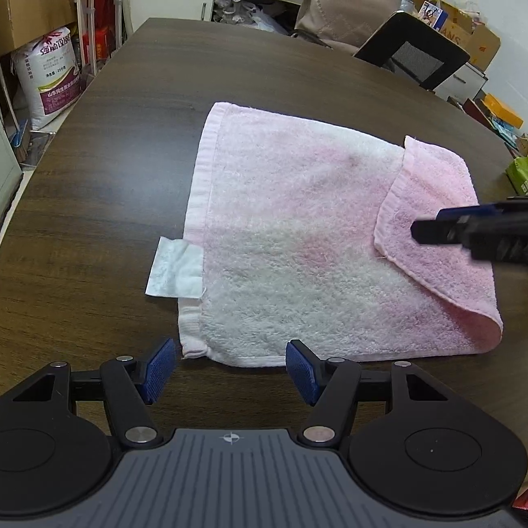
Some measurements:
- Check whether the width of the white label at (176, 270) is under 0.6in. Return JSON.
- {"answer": false}
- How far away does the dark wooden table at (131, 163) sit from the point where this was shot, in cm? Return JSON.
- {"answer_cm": 22.6}
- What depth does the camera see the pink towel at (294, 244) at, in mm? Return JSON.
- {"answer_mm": 213}
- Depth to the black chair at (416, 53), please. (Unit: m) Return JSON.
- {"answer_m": 0.657}
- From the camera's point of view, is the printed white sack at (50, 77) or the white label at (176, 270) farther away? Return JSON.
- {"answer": "printed white sack"}
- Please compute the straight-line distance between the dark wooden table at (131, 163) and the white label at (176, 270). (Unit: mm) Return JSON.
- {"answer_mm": 109}
